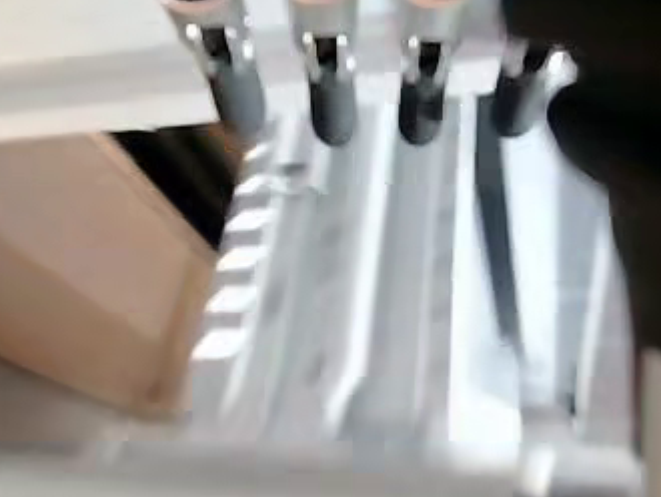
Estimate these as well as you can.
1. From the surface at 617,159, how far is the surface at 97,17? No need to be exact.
0.25 m.
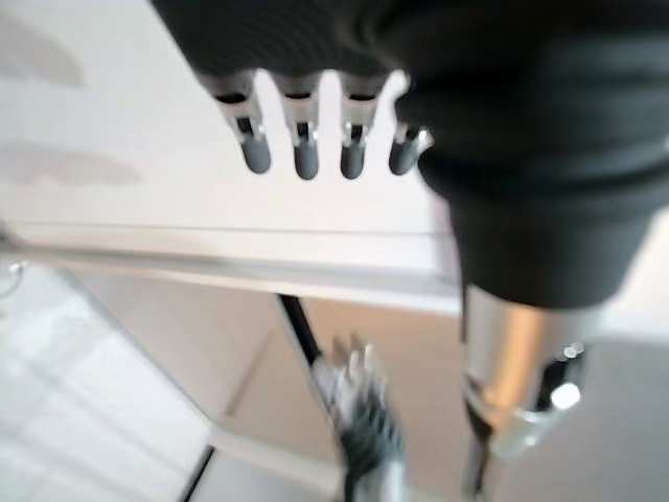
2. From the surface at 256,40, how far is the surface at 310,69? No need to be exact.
0.01 m.
